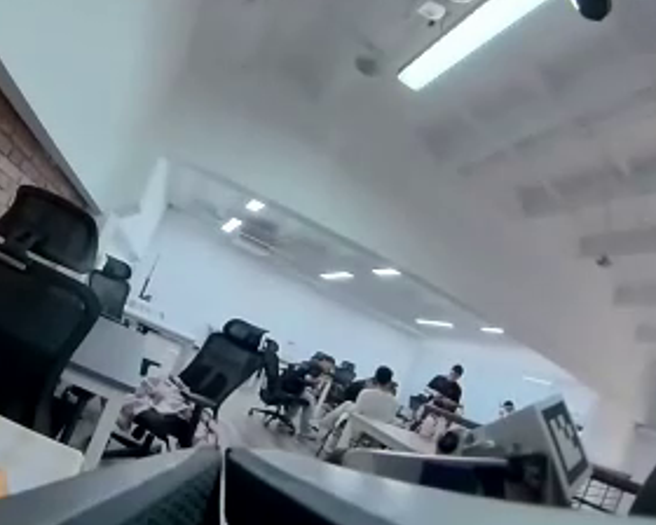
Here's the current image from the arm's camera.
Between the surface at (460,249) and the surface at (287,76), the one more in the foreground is the surface at (287,76).
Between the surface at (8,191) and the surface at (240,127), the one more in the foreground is the surface at (8,191).
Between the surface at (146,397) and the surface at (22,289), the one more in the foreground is the surface at (22,289).
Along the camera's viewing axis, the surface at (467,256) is 4.06 m out.
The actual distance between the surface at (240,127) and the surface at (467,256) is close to 2.79 m.
